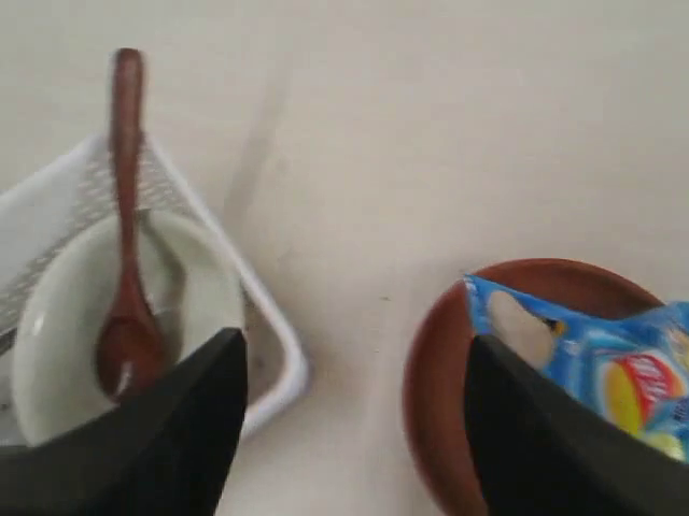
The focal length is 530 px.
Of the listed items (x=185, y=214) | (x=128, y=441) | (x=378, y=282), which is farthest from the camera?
(x=378, y=282)

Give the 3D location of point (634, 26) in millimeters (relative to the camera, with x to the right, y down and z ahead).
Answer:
(183, -134, 337)

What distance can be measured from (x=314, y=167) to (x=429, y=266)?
0.308ft

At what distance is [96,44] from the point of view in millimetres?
374

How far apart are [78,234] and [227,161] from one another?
0.097 metres

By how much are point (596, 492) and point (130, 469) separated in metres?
0.054

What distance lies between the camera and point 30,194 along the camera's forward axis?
0.253 metres

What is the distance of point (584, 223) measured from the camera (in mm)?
301

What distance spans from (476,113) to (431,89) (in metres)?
0.033

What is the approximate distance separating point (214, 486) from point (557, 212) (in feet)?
0.853

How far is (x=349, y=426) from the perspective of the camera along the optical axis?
28.1cm

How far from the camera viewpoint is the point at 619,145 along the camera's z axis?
314 millimetres

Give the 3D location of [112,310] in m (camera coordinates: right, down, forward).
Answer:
(-0.117, 0.037, 0.272)

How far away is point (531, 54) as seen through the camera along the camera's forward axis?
339 mm

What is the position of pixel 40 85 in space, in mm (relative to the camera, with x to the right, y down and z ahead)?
(-208, -105, 368)

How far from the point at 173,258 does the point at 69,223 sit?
5.9 cm

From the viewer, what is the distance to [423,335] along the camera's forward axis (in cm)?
27.4

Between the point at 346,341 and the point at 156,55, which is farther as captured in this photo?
the point at 156,55

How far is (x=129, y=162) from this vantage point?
0.793 feet

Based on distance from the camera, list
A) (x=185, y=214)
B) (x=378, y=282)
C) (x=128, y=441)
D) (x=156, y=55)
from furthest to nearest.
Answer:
(x=156, y=55)
(x=378, y=282)
(x=185, y=214)
(x=128, y=441)

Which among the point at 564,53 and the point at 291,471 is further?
the point at 564,53

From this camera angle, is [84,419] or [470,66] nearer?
[84,419]

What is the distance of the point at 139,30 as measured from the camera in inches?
14.73
